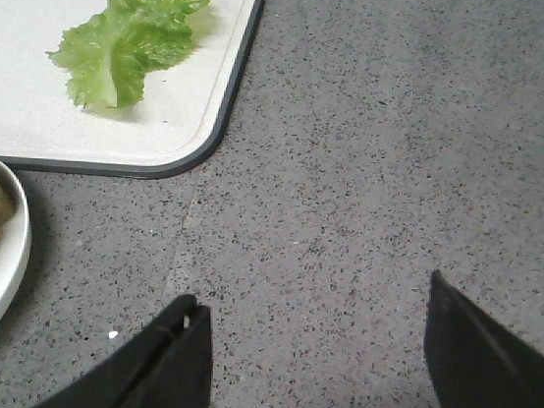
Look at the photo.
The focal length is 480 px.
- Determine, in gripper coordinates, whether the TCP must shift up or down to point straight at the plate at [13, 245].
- It's down in the gripper's frame.
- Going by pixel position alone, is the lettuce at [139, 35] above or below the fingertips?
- The lettuce at [139, 35] appears above the fingertips in the image.
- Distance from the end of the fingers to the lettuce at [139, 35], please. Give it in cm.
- It measures 34.4 cm.
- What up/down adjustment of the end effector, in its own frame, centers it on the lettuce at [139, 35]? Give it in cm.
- It's 5.3 cm up.
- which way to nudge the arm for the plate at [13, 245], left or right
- Easy: left.
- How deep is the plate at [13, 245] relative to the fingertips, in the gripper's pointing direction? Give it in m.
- 0.168 m in the pointing direction.
